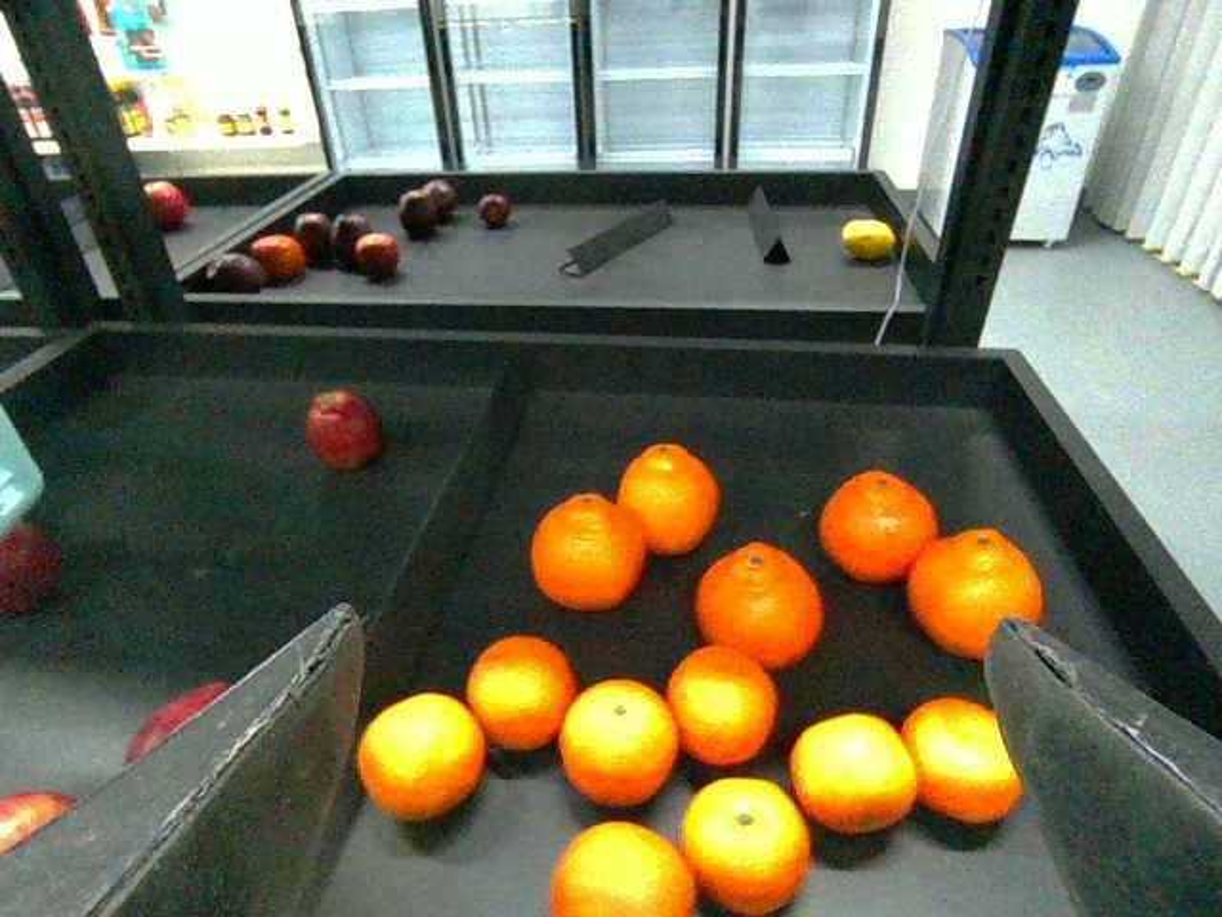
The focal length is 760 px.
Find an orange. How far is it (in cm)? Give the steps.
Location: (615, 738)
Opposite edges: (575, 787), (662, 699)
Size in pixels = sqrt((662 - 575)**2 + (787 - 699)**2) = 124 px
Real size ~ 7.8 cm
Distance from the camera = focal length * real size / size in pixels = 760 * 7.8 / 124 = 47.8 cm
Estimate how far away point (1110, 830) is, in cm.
7.8
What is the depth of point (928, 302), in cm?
95.9
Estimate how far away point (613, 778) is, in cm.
47.0
